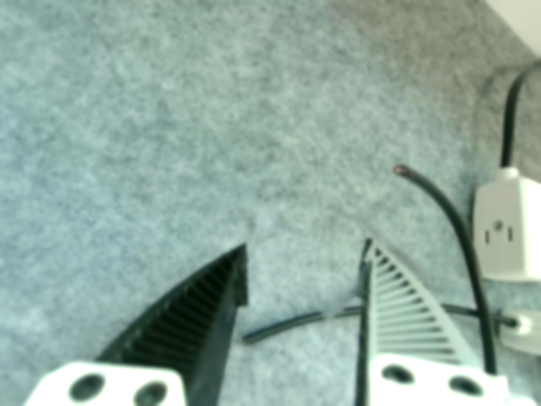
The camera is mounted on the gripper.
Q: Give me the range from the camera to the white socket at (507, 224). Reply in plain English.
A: 18.3 cm, roughly.
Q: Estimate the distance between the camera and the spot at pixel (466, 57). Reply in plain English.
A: I'd say 22.8 cm.
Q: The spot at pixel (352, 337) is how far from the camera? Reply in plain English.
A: Depth: 16.1 cm.
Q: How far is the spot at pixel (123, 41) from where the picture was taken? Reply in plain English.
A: It's 15.1 cm away.
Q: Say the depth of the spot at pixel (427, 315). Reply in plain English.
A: Estimated at 10.1 cm.
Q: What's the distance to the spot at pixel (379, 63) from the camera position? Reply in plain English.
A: Maybe 20.0 cm.
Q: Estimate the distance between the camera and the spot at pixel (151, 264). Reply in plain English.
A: It's roughly 13.8 cm from the lens.
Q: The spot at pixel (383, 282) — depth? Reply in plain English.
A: Looks like 11.6 cm.
